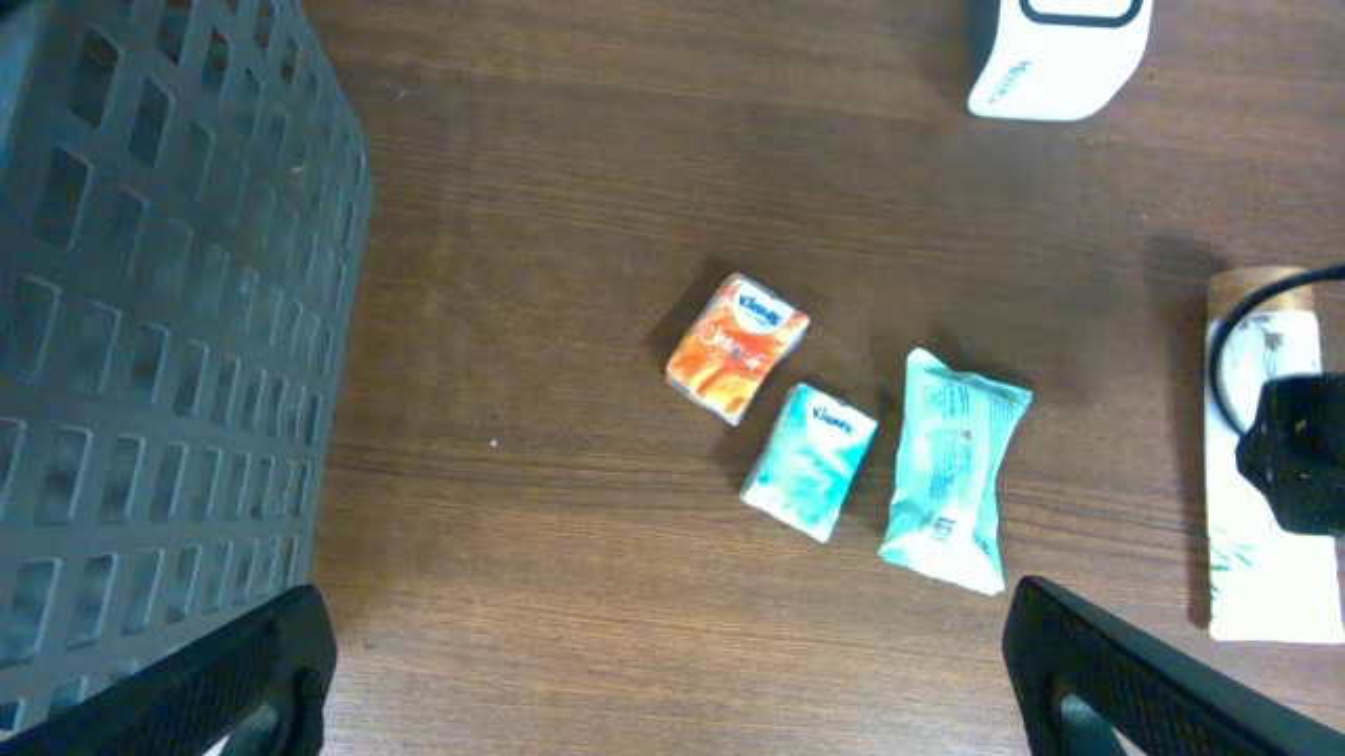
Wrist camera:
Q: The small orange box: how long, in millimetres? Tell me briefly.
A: 77 millimeters, roughly.
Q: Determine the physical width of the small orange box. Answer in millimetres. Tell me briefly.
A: I'd say 51 millimeters.
